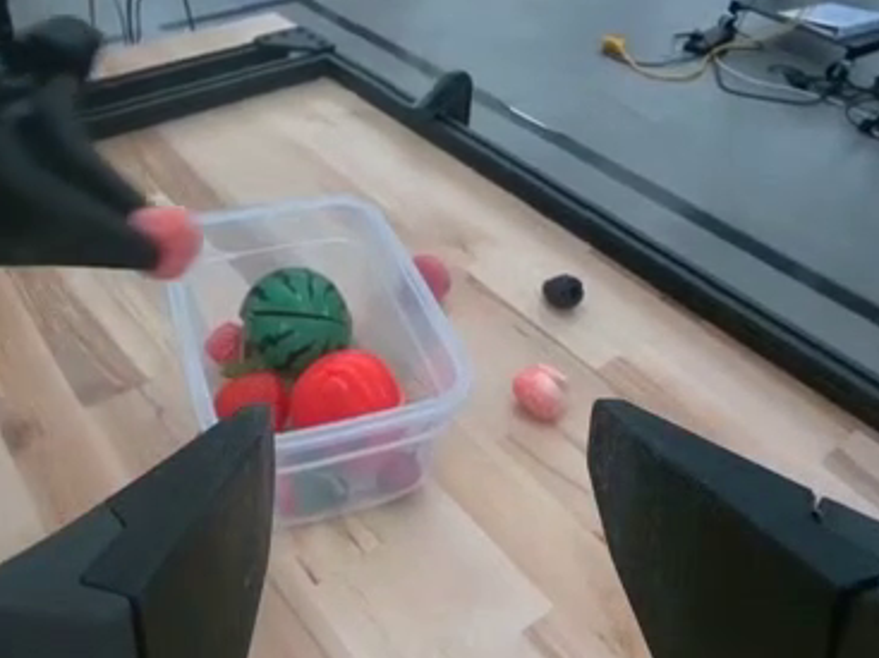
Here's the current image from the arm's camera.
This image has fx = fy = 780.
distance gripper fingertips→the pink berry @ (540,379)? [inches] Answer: 13.2in
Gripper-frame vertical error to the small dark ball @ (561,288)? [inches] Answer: Down 4.7in
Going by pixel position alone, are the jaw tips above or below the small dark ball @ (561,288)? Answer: Below
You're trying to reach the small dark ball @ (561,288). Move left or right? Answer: Right
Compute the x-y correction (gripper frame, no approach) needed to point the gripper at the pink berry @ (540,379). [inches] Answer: Right 3.5in / down 5.5in
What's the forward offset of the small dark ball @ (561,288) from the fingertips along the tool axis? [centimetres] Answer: 38.1cm
